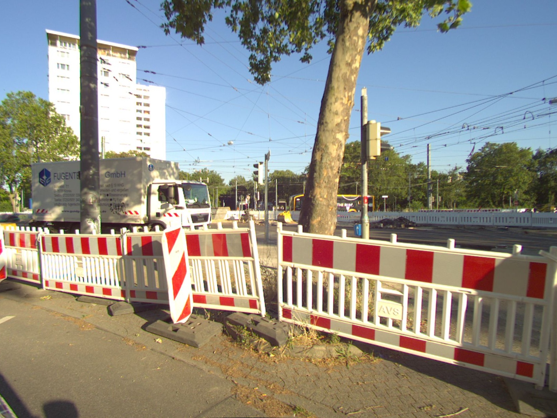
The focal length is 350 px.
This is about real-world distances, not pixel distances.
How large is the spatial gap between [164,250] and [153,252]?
1.46ft

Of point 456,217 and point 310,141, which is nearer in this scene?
point 310,141

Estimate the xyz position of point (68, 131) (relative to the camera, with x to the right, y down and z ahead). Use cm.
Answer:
(-3418, -1229, 5411)

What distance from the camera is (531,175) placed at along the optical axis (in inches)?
3055

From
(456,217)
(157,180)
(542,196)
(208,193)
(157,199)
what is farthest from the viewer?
(542,196)

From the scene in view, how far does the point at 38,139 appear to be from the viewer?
158 ft

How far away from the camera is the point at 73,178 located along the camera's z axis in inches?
549

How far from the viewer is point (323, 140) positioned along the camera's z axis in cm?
418

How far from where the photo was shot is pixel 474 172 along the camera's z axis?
67.7 metres

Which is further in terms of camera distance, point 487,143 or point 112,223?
point 487,143

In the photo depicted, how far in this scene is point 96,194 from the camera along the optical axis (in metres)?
11.9

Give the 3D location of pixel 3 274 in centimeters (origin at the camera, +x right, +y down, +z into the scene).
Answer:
(-624, 144, 742)

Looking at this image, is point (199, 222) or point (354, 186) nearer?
point (199, 222)

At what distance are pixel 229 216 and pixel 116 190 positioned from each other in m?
27.1

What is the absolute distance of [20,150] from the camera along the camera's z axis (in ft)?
161

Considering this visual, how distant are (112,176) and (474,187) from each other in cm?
7206

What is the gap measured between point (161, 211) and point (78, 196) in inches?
158

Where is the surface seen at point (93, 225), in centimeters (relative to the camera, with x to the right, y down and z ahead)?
(-653, 58, 1181)

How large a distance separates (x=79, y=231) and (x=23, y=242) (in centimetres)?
905

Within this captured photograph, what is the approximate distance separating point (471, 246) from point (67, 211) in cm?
1628

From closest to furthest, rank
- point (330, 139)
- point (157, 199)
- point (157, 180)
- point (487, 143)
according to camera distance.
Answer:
point (330, 139)
point (157, 199)
point (157, 180)
point (487, 143)

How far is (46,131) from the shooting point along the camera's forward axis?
47060 mm

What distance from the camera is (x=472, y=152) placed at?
992 inches
